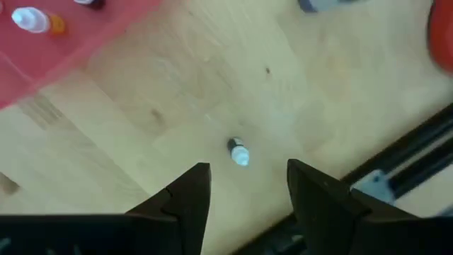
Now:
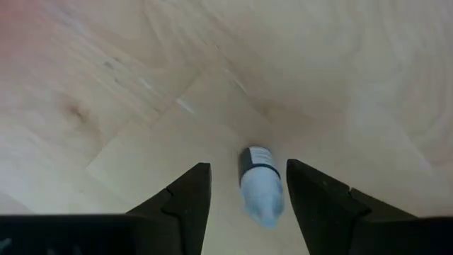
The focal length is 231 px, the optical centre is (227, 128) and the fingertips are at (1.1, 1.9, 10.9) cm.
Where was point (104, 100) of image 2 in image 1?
[171, 110]
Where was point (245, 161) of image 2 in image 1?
[233, 143]
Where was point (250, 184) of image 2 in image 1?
[235, 153]
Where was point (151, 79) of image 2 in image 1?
[195, 103]
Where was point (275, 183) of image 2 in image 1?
[246, 152]
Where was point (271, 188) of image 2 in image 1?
[245, 154]
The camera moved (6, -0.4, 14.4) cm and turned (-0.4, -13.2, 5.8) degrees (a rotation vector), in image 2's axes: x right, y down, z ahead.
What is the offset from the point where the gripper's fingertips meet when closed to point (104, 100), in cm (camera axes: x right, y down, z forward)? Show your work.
Same point in image 1: (171, 110)
Lens distortion: small
Without the rotation = (171, 110) rotated by (0.4, 13.2, -5.8) degrees = (224, 112)
Shift in x = 224 - 104 = 120 px
Pixels from centre = 224 - 227 = -3 px
Depth = (focal length * move right - pixels from centre * move ahead) / shift = (231 * 6 - (-3) * 14.4) / 120 = (1386 - (-43.2)) / 120 = 1429.2 / 120 = 11.9 cm
Right of the camera = (x - centre x) * depth / focal length = (104 - 227) * 11.9 / 231 = -6.3 cm
Down from the camera = (y - centre y) * depth / focal length = (100 - 128) * 11.9 / 231 = -1.4 cm
Offset = (right, down, depth) - fingertips = (-6.3, -1.4, 11.9) - (1.1, 1.9, 10.9) = (-7.4, -3.3, 1.0) cm
Is that point where the fingertips would close? no
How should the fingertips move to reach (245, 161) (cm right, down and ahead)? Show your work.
Same point in image 1: (233, 143)
Lens distortion: small
Without the rotation = (233, 143) rotated by (0.4, 13.2, -5.8) degrees = (289, 138)
Shift in x = 289 - 245 = 44 px
Pixels from centre = 289 - 227 = 62 px
Depth = (focal length * move right - pixels from centre * move ahead) / shift = (231 * 6 - 62 * 14.4) / 44 = (1386 - 892.8) / 44 = 493.2 / 44 = 11.2 cm
Right of the camera = (x - centre x) * depth / focal length = (245 - 227) * 11.2 / 231 = 0.9 cm
Down from the camera = (y - centre y) * depth / focal length = (161 - 128) * 11.2 / 231 = 1.6 cm
Offset = (right, down, depth) - fingertips = (0.9, 1.6, 11.2) - (1.1, 1.9, 10.9) = (-0.2, -0.3, 0.3) cm
Is that point where the fingertips would close? yes
